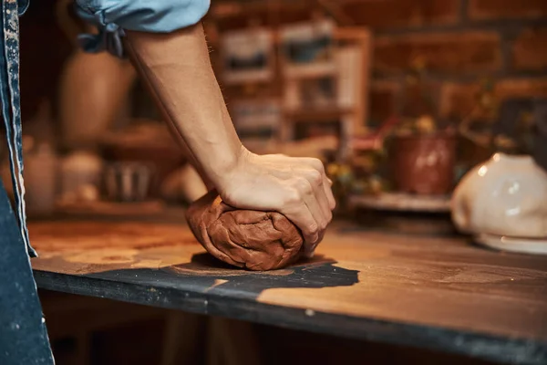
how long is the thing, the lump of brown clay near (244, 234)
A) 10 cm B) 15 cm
B
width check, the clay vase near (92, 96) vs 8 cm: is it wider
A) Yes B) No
A
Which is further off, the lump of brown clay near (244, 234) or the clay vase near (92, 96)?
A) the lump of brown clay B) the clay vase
B
